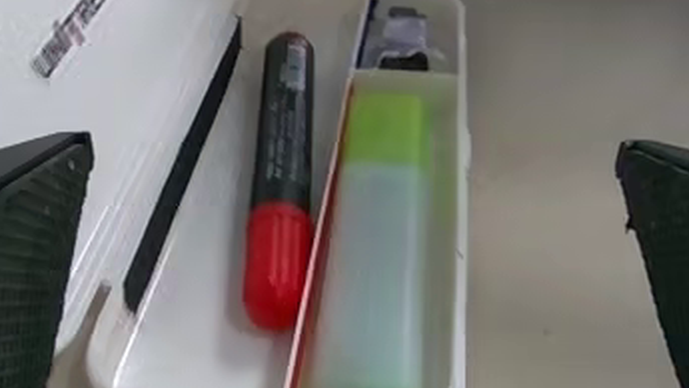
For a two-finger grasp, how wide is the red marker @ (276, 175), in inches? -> 0.7
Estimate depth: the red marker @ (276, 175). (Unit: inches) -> 8.9
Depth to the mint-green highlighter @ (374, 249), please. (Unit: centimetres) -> 21.0
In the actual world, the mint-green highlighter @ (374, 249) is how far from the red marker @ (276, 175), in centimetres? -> 3.7
